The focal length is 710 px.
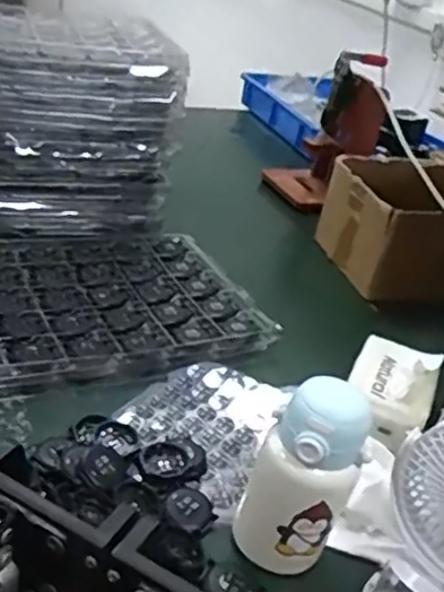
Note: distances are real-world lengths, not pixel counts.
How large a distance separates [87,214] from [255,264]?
1.248 ft

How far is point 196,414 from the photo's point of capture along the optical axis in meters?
0.79

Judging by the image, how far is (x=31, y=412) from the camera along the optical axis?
0.75 meters

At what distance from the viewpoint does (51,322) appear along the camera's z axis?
871 millimetres

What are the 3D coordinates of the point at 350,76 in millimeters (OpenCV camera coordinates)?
(228, -398, 1371)

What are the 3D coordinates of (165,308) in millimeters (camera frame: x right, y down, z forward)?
(-77, 18, 939)

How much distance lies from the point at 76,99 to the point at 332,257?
0.48 m

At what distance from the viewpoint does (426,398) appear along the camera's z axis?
816 millimetres

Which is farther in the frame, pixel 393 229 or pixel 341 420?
pixel 393 229

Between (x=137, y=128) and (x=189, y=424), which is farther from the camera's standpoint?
(x=137, y=128)

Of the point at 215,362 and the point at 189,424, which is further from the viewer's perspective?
the point at 215,362

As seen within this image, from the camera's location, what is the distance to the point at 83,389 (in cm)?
80.1

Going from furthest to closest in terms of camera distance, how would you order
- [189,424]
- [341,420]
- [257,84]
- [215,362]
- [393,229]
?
[257,84], [393,229], [215,362], [189,424], [341,420]

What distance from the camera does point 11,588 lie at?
1.204ft

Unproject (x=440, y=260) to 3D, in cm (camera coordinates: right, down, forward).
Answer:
(32.0, -5.0, 111.2)

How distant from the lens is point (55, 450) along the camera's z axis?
0.67m

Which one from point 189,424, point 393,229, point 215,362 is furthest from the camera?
point 393,229

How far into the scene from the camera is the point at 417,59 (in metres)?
1.74

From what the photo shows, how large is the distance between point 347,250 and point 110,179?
395mm

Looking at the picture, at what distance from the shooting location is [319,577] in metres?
0.64

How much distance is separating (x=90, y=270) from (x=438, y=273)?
525 millimetres

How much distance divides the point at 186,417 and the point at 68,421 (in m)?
0.13

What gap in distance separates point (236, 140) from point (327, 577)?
1419 mm
